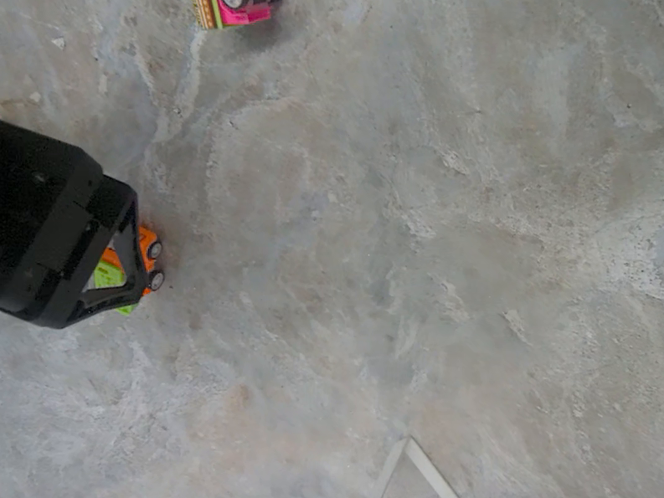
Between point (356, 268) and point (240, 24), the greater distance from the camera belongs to point (356, 268).
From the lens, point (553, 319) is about twenty-nine centimetres away.
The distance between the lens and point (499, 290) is thirty centimetres.
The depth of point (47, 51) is thirty-six centimetres.
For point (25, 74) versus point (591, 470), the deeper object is point (25, 74).
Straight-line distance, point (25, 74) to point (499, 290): thirty centimetres.
